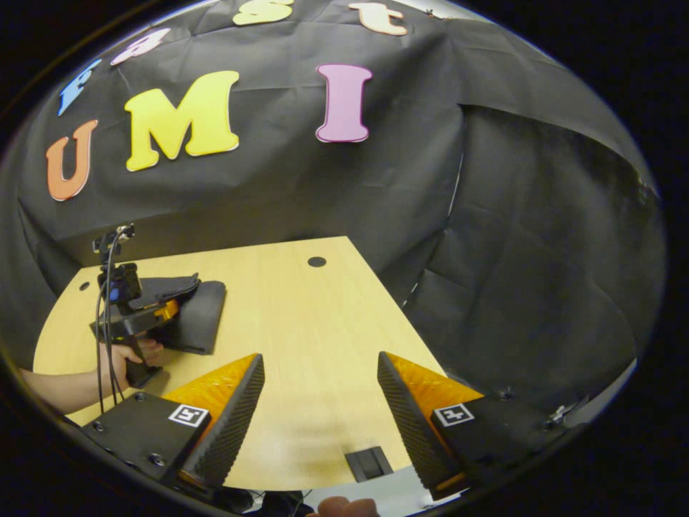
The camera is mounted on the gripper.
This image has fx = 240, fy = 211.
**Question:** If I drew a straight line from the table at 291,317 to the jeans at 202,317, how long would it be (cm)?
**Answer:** Approximately 19.8cm.

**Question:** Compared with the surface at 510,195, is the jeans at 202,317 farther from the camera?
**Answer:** No

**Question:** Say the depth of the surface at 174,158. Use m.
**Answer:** Roughly 0.445m.

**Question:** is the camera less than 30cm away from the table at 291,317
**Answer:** No

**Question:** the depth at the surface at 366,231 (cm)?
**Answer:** 82.2cm.

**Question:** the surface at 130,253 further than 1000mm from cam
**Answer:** No

